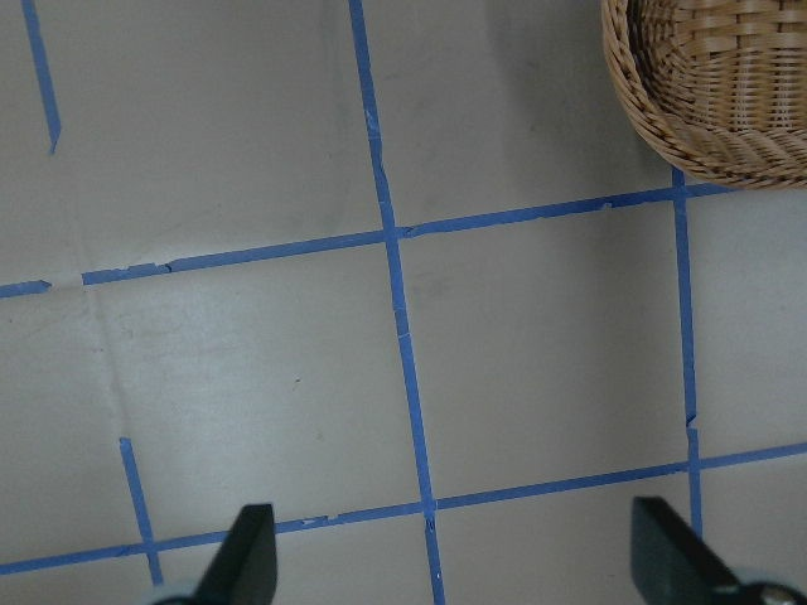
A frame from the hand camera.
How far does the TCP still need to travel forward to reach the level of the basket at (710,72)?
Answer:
Roughly 309mm
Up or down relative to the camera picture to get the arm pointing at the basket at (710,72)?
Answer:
Up
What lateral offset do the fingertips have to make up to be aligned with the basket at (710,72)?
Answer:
218mm to the right
